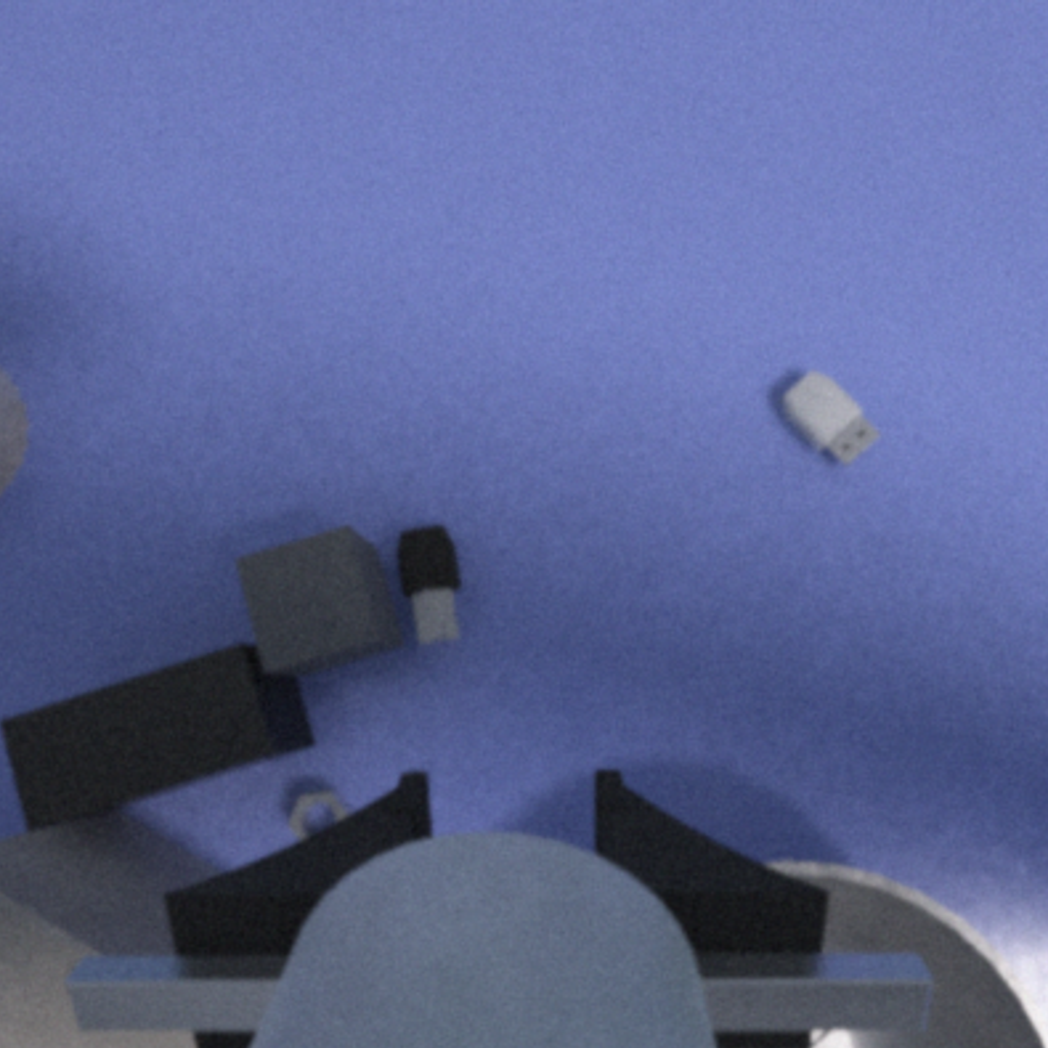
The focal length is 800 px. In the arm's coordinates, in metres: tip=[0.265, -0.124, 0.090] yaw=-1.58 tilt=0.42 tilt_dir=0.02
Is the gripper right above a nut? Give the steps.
Nut: at (306, 807)
Spot straight below the gripper: (531, 771)
Gap right in the image ≈ -0.067 m
Gap up in the image ≈ -0.009 m
Image right, in the arm's axes = (cos(yaw), sin(yaw)) = (cos(-1.58), sin(-1.58)) = (-0.009, -1.000)
Image up, in the arm's axes = (-sin(yaw), cos(yaw)) = (1.000, -0.009)
Move = gap right × image right + gap up × image up = -0.067 × (-0.009, -1.000) + (-0.009) × (1.000, -0.009) = (-0.008, 0.067) m
Goal = tip + move = (0.265, -0.124) + (-0.008, 0.067) = (0.257, -0.057) m
Distance to move = √((-0.008)² + 0.067²) = 0.067 m
Lined up (within 0.02 m)? 0.067 ≥ 0.02, so no
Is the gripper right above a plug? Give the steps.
Plug: at (431, 579)
Spot straight below the gripper: (531, 771)
Gap right in the image ≈ -0.029 m
Gap up in the image ≈ 0.059 m
Image right, in the arm's axes = (cos(yaw), sin(yaw)) = (cos(-1.58), sin(-1.58)) = (-0.009, -1.000)
Image up, in the arm's axes = (-sin(yaw), cos(yaw)) = (1.000, -0.009)
Move = gap right × image right + gap up × image up = -0.029 × (-0.009, -1.000) + 0.059 × (1.000, -0.009) = (0.059, 0.028) m
Goal = tip + move = (0.265, -0.124) + (0.059, 0.028) = (0.324, -0.096) m
Distance to move = √(0.059² + 0.028²) = 0.065 m
Lined up (within 0.02 m)? 0.065 ≥ 0.02, so no
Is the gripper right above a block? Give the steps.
Block: at (319, 603)
Spot straight below the gripper: (531, 771)
Gap right in the image ≈ -0.055 m
Gap up in the image ≈ 0.049 m
Image right, in the arm's axes = (cos(yaw), sin(yaw)) = (cos(-1.58), sin(-1.58)) = (-0.009, -1.000)
Image up, in the arm's axes = (-sin(yaw), cos(yaw)) = (1.000, -0.009)
Move = gap right × image right + gap up × image up = -0.055 × (-0.009, -1.000) + 0.049 × (1.000, -0.009) = (0.049, 0.055) m
Goal = tip + move = (0.265, -0.124) + (0.049, 0.055) = (0.314, -0.069) m
Distance to move = √(0.049² + 0.055²) = 0.074 m
Lined up (within 0.02 m)? 0.074 ≥ 0.02, so no
